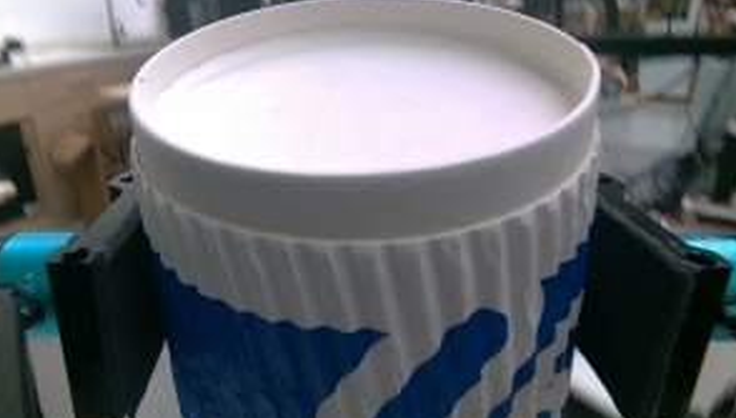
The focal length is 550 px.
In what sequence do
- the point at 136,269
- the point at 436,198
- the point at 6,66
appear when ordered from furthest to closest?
1. the point at 6,66
2. the point at 136,269
3. the point at 436,198

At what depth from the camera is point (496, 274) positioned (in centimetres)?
6.6

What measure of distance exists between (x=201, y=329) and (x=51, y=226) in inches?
114.70

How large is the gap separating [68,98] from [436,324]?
2882mm

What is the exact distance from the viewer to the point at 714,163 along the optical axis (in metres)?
2.697

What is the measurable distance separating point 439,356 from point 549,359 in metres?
0.019

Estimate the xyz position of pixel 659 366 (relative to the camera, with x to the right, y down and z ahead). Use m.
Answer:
(0.041, 0.022, 0.081)

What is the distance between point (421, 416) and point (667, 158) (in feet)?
10.734

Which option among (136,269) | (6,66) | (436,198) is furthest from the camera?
(6,66)

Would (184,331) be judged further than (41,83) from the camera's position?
No

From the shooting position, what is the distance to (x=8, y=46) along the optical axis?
245.8 cm

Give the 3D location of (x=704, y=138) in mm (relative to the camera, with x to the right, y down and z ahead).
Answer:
(1592, -337, 2748)

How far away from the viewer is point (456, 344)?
68 mm

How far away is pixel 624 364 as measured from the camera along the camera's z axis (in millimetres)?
87

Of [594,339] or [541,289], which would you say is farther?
[594,339]

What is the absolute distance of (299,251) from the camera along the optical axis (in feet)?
0.199

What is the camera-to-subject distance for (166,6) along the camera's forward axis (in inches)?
100.33

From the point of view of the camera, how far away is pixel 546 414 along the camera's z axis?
8.3cm

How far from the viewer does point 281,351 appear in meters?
0.067

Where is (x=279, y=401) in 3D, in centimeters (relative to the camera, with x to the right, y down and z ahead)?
(-1.2, 2.5, 7.1)

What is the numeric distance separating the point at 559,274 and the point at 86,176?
276.7 cm

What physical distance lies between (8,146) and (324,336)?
276.7 centimetres

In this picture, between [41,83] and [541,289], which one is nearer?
[541,289]
